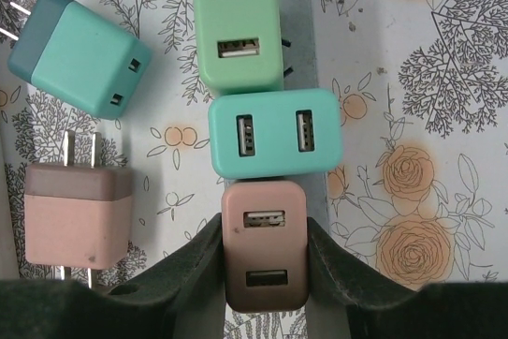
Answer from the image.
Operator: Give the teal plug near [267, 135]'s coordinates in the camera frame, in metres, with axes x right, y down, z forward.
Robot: (-0.001, -0.012, 0.112)
